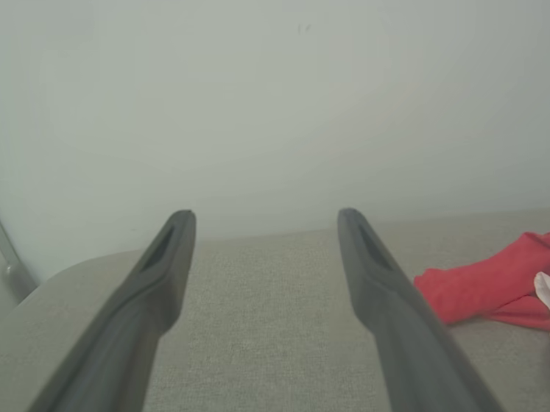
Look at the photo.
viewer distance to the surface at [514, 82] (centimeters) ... 56.3
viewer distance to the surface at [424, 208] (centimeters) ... 66.6
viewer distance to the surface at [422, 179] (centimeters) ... 64.2
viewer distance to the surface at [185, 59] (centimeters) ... 57.8
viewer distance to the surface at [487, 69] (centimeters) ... 55.6
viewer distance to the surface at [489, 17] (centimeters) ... 52.5
